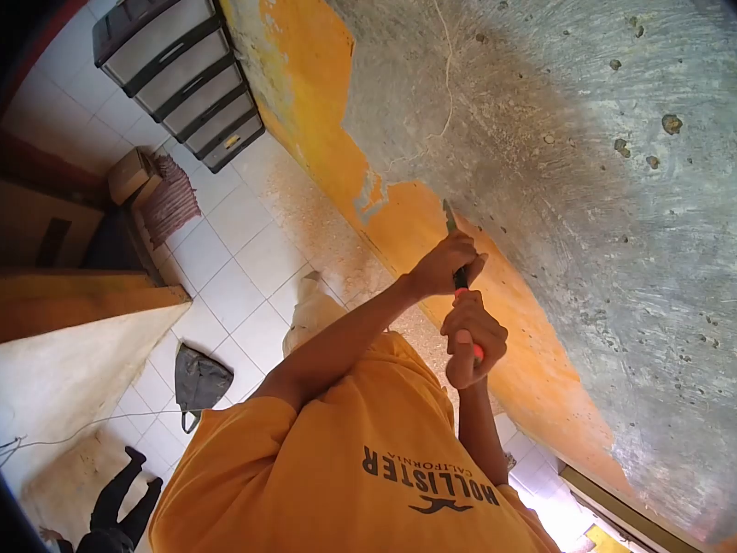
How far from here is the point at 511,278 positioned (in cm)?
50.7

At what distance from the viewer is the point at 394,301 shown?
0.442 meters

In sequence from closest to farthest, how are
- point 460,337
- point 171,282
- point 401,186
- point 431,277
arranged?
point 460,337
point 431,277
point 401,186
point 171,282

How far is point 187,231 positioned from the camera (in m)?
1.373

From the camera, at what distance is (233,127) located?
1.165m

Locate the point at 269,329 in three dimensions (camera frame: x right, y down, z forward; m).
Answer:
(-0.535, 0.277, 1.443)

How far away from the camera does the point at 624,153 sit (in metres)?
0.153

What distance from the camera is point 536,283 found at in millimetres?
438

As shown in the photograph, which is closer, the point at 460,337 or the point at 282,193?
the point at 460,337

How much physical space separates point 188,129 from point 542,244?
1.368 m

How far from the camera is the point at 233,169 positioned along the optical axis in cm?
142.9

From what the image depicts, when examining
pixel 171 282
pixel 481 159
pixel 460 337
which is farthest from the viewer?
pixel 171 282

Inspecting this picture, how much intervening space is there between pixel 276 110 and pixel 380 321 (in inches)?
42.73

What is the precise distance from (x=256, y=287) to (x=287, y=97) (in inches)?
38.19

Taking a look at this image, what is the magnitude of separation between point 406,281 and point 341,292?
1044 millimetres

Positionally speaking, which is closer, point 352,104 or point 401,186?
point 352,104

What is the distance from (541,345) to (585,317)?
0.823ft

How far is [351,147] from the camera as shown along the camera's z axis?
0.716 m

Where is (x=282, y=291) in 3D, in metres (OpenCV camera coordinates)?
(-0.457, 0.074, 1.451)

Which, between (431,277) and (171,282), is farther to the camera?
(171,282)

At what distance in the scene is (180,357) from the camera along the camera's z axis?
135.4 centimetres

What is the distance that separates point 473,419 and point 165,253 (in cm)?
171.4

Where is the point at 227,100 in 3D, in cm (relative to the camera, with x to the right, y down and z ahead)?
(-63.4, -76.7, 94.8)
